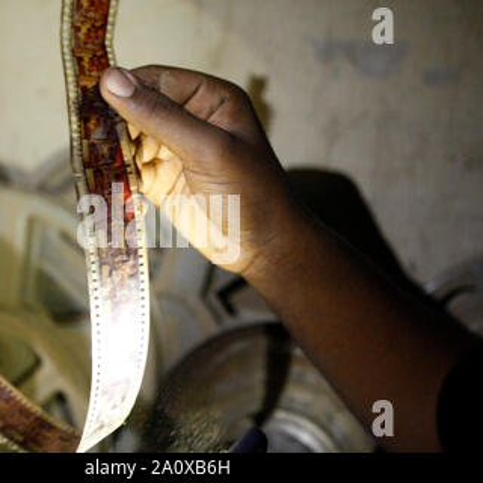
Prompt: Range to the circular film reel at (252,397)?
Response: About 101.0 cm.

